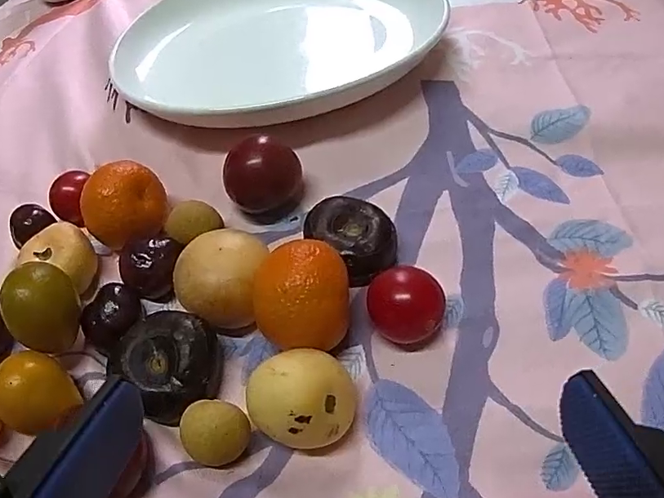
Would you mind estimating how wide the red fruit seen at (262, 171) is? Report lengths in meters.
Close to 0.040 m.

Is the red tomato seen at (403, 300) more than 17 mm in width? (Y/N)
Y

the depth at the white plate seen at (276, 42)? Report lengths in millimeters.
The camera is 371 mm from the white plate seen at (276, 42).

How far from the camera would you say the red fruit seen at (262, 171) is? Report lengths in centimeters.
That's 24.2 cm.

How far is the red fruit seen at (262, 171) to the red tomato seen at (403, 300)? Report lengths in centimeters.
Somewhere around 9.8 cm.

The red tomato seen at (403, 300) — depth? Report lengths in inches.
Close to 7.6 in.

